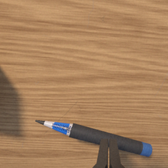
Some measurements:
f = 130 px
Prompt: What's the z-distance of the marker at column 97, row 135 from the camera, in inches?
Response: The depth is 4.8 inches.

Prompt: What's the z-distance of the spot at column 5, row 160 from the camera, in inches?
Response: The depth is 6.7 inches.

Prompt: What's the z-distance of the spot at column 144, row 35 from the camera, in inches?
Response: The depth is 3.8 inches.

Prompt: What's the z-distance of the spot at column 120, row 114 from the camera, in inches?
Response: The depth is 4.9 inches.

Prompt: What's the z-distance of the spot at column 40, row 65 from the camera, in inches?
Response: The depth is 4.7 inches.

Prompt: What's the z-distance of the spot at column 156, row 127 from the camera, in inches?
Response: The depth is 4.9 inches.

